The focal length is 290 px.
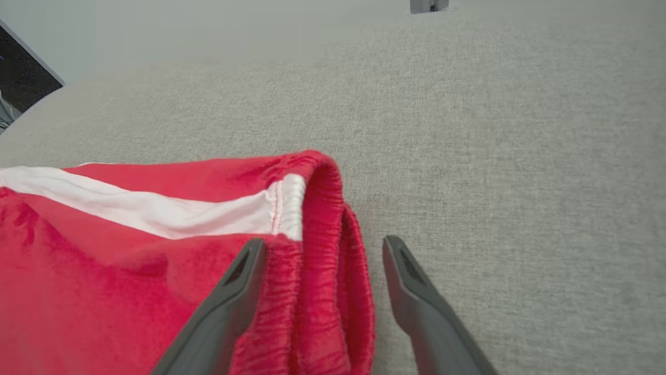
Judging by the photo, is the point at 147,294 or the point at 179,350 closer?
the point at 179,350

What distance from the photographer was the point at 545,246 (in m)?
0.123

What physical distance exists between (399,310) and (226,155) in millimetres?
169

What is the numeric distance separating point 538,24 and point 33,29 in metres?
1.064

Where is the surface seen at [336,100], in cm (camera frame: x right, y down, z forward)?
(0.2, -6.2, 21.9)

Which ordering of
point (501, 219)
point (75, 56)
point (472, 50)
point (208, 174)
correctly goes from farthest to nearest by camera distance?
point (75, 56) → point (472, 50) → point (208, 174) → point (501, 219)

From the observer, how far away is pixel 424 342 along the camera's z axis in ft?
0.229

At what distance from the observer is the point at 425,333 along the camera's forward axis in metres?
0.070

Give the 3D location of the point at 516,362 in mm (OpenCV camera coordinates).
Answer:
(67, 64, 101)

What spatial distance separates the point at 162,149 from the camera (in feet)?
0.778

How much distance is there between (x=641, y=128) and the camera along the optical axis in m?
0.147

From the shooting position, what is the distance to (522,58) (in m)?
0.204

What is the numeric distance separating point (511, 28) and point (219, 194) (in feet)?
0.816

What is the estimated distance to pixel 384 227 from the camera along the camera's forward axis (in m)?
0.144

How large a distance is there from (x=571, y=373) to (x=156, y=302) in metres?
0.177

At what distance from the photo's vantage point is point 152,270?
0.457 ft

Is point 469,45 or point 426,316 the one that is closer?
point 426,316

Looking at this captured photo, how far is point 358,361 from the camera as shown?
0.334 ft

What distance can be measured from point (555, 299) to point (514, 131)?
9.1cm

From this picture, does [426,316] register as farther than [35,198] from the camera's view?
No

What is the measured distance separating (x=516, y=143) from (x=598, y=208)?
0.160 feet

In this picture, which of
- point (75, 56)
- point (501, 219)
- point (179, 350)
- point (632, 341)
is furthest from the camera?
point (75, 56)

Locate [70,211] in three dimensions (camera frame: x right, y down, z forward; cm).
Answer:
(-17.0, 1.5, 17.6)
